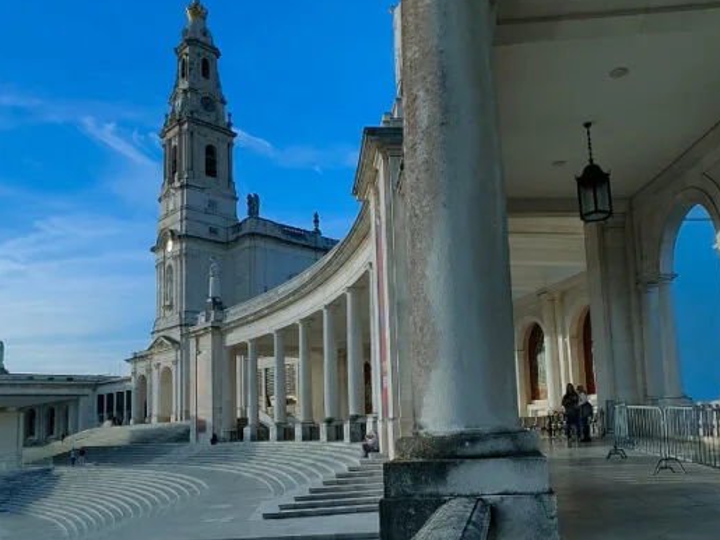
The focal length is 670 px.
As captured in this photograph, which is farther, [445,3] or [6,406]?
[6,406]

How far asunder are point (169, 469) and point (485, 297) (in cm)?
2601

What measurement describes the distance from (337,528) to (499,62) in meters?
6.88

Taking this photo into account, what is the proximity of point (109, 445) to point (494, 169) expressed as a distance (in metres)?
41.1

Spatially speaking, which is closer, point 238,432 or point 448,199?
point 448,199

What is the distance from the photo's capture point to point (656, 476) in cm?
921

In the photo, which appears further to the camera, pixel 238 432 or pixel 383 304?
pixel 238 432

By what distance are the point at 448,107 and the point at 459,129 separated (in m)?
0.14

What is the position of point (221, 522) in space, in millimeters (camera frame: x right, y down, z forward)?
(-2287, 4253, 11036)

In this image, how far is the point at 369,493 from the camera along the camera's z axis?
11.1 metres

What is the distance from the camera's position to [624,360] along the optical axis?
1470 cm

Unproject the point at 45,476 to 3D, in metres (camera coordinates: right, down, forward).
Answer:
(-15.68, 10.53, 34.33)

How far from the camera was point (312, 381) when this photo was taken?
4233 centimetres

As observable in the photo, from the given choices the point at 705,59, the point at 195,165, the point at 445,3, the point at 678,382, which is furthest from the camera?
the point at 195,165

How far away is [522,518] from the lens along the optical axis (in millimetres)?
2618

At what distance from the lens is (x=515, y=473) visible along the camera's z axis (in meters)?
2.74

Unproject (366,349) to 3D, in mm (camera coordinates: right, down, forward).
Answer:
(549, 4932, 40467)

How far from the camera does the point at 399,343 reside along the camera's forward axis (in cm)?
1291

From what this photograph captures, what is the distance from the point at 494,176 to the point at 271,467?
2023cm

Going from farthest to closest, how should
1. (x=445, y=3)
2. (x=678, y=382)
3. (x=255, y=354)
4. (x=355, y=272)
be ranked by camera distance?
(x=255, y=354) > (x=355, y=272) > (x=678, y=382) > (x=445, y=3)

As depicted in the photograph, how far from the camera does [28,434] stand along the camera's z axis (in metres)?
59.9

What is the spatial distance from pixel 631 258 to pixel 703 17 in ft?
24.8

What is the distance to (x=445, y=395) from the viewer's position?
10.2 feet
